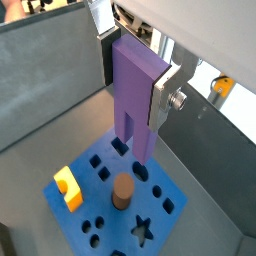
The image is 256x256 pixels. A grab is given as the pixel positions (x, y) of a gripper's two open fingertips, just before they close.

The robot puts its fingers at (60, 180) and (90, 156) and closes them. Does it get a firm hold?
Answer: No

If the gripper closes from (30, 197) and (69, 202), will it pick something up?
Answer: No

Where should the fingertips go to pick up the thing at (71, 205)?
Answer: [[62, 197], [80, 180]]

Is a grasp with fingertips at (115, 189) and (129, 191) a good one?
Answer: No

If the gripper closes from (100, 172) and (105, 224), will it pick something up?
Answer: No

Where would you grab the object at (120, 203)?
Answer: [[108, 188], [137, 198]]

